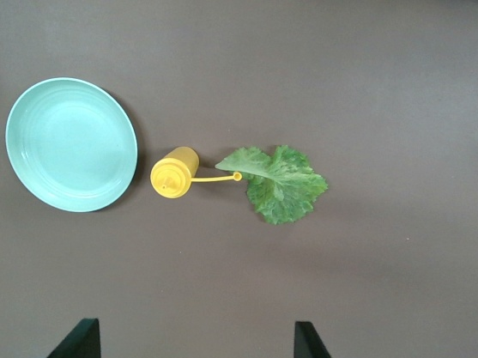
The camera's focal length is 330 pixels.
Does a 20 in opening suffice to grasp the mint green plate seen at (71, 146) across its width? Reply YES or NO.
YES
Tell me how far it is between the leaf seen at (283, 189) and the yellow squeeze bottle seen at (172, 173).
Roughly 8.0 in
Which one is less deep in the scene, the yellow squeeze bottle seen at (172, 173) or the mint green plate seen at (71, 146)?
The yellow squeeze bottle
